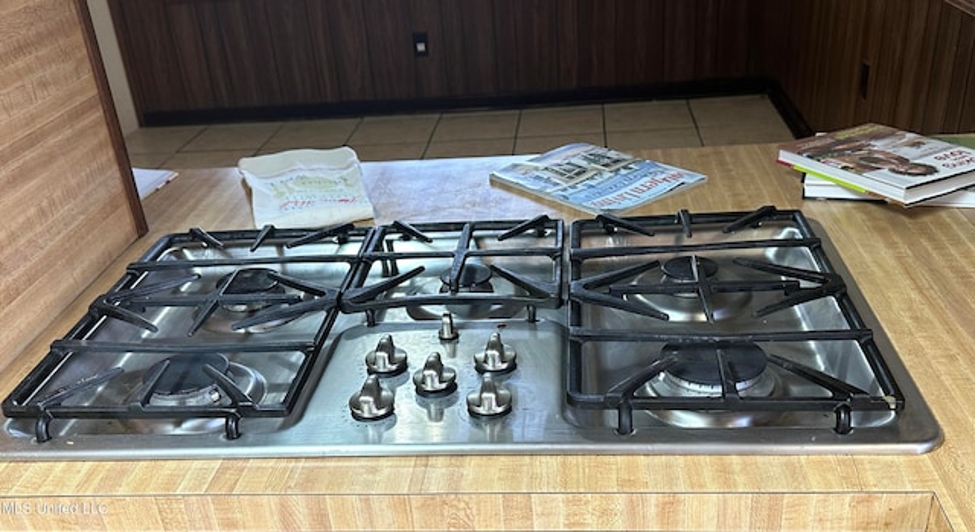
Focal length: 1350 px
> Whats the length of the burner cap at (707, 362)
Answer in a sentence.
That's around 10cm.
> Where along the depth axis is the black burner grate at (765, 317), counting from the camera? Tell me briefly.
Depth: 149cm.
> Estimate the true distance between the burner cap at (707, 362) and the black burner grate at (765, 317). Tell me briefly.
Somewhere around 19cm.
